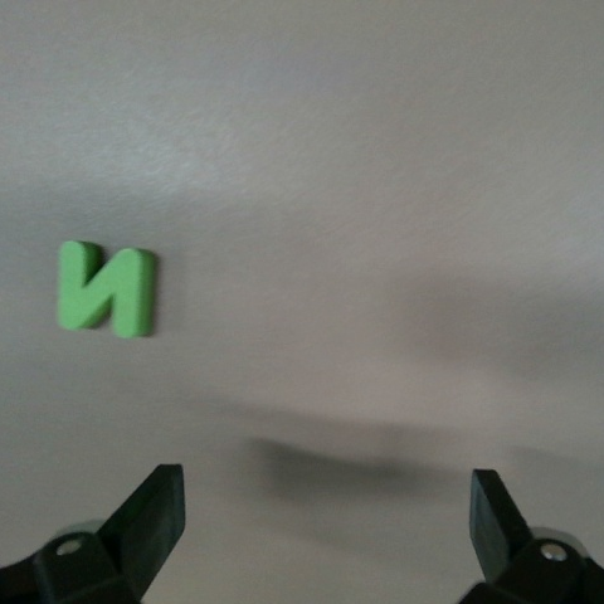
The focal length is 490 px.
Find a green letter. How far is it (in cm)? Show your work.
Pixel: (106, 288)
Endpoints: (58, 285), (154, 294)
Apparent size = √((154 - 58)² + (294 - 285)²) = 96 px
Actual size ≈ 3.3 cm
Depth = focal length · actual size / apparent size = 490 · 3.3 / 96 = 16.8 cm
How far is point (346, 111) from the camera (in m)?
0.162
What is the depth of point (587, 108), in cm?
15.6
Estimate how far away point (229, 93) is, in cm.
16.4
